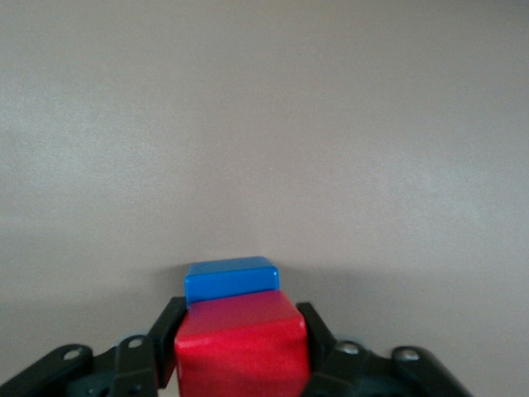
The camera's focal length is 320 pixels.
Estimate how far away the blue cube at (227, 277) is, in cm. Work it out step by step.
Real size ≈ 4.9 cm
Opposite edges: (184, 286), (277, 268)
Apparent size = √((277 - 184)² + (286 - 268)²) = 95 px
Distance from the camera = focal length × real size / apparent size = 320 × 4.9 / 95 = 16.5 cm
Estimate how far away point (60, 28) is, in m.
0.200
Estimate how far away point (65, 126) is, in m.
0.198
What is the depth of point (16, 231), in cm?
19.1
